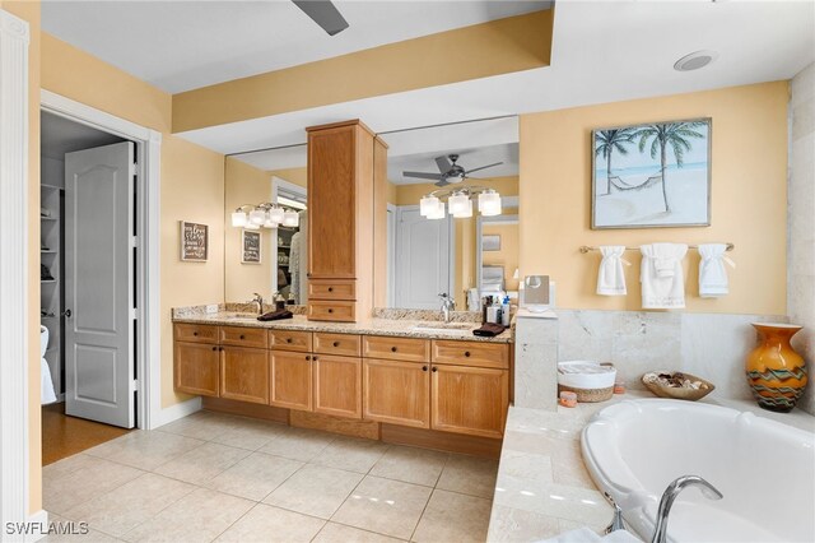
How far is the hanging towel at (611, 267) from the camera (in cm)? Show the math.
Opposite edges: (611, 246), (611, 296)
Actual size ≈ 33.6 cm
Size in pixels = 296 − 246 = 50 px
Focal length ≈ 360 px
Distance from the camera = focal length × actual size / size in pixels = 360 × 33.6 / 50 = 241.9 cm
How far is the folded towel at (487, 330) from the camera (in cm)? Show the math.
Opposite edges: (473, 330), (505, 330)
Actual size ≈ 21.5 cm
Size in pixels = 505 − 473 = 32 px
Distance from the camera = focal length × actual size / size in pixels = 360 × 21.5 / 32 = 241.9 cm
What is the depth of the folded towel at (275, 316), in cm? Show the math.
Opposite edges: (257, 317), (293, 313)
Actual size ≈ 31.2 cm
Size in pixels = √((293 − 257)² + (317 − 313)²) = 36 px
Distance from the camera = focal length × actual size / size in pixels = 360 × 31.2 / 36 = 312.0 cm
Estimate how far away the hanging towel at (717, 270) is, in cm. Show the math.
Opposite edges: (714, 243), (716, 297)
Actual size ≈ 33.6 cm
Size in pixels = √((716 − 714)² + (297 − 243)²) = 54 px
Distance from the camera = focal length × actual size / size in pixels = 360 × 33.6 / 54 = 224.0 cm
